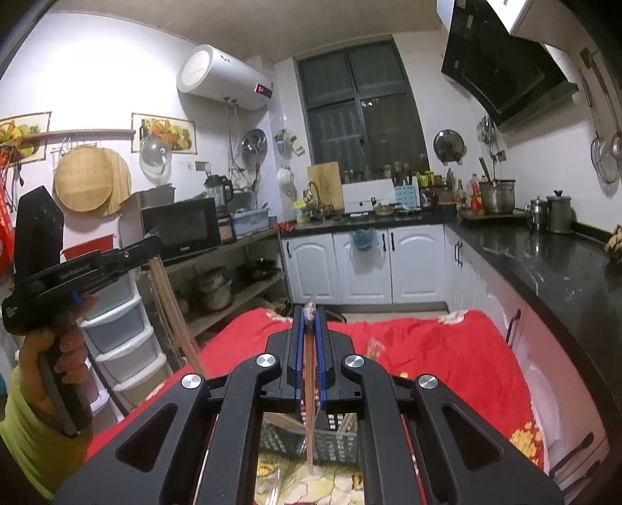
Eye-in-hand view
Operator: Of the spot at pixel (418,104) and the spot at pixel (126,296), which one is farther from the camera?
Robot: the spot at pixel (418,104)
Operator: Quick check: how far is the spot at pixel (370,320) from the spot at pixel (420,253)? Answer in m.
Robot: 0.64 m
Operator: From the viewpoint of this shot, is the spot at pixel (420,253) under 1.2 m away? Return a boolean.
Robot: false
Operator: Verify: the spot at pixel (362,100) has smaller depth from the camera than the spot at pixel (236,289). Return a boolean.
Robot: false
